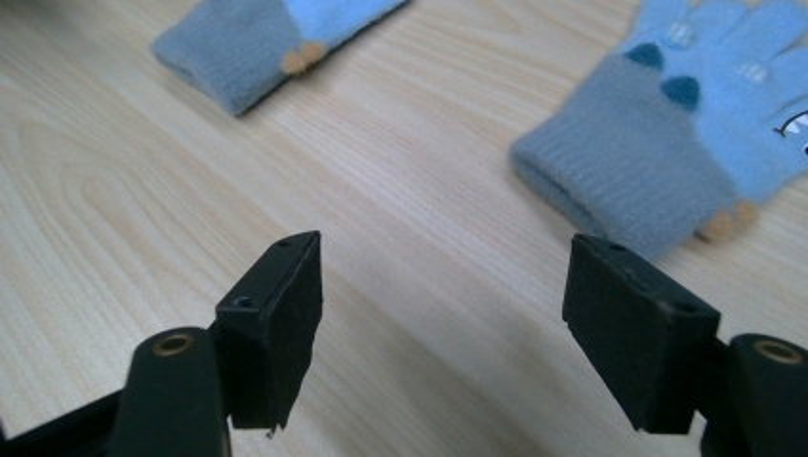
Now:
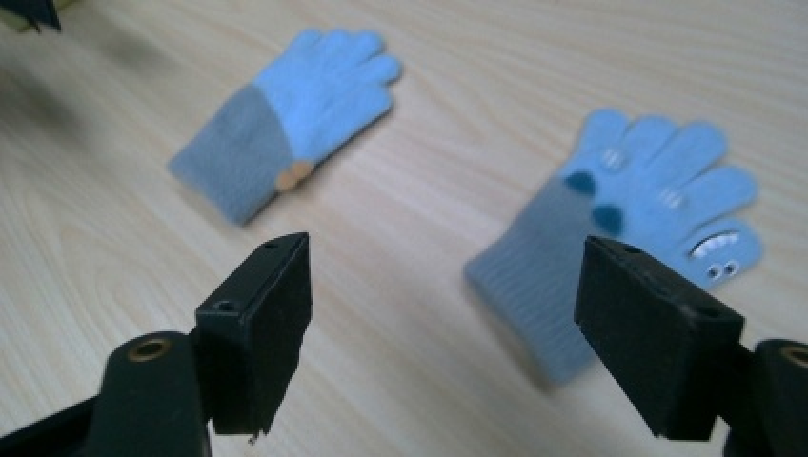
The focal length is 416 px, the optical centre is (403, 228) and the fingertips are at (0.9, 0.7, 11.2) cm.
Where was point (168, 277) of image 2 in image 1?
[150, 172]
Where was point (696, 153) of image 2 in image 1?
[776, 29]
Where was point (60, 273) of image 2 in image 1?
[17, 170]
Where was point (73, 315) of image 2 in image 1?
[31, 213]
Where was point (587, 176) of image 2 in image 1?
[653, 48]
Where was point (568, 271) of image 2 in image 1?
[638, 146]
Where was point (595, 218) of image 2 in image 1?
[665, 91]
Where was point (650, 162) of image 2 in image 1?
[723, 39]
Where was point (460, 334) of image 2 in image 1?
[506, 224]
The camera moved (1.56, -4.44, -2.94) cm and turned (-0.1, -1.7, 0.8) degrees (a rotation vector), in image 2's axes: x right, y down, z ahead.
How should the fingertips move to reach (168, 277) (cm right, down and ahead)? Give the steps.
Same point in image 1: (150, 172)
Lens distortion: small
Corrected for the turn = (150, 172) rotated by (0.1, 1.7, -0.8) degrees = (166, 176)
Parallax in y = 176 - 277 = -101 px
Pixels from centre = 176 - 228 = -52 px
Depth = (focal length * move down - pixels from centre * move ahead) / parallax = (416 * (-4.44) - (-52) * (-2.94)) / (-101) = (-1847.04 - 152.88) / (-101) = -1999.92 / (-101) = 19.8 cm
Right of the camera = (x - centre x) * depth / focal length = (168 - 403) * 19.8 / 416 = -11.2 cm
Down from the camera = (y - centre y) * depth / focal length = (277 - 228) * 19.8 / 416 = 2.3 cm
Offset = (right, down, depth) - fingertips = (-11.2, 2.3, 19.8) - (0.9, 0.7, 11.2) = (-12.1, 1.6, 8.6) cm
Between the fingers? no
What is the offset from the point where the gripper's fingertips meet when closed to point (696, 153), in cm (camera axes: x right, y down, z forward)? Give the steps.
Same point in image 1: (776, 29)
Lens distortion: small
Corrected for the turn = (776, 29) rotated by (0.1, 1.7, -0.8) degrees = (796, 17)
Parallax in y = 17 - 153 = -136 px
Pixels from centre = 17 - 228 = -211 px
Depth = (focal length * move down - pixels from centre * move ahead) / parallax = (416 * (-4.44) - (-211) * (-2.94)) / (-136) = (-1847.04 - 620.34) / (-136) = -2467.38 / (-136) = 18.1 cm
Right of the camera: about 12.9 cm
Down from the camera: about -3.3 cm
Offset = (right, down, depth) - fingertips = (12.9, -3.3, 18.1) - (0.9, 0.7, 11.2) = (12.0, -4.0, 6.9) cm
Between the fingers? no
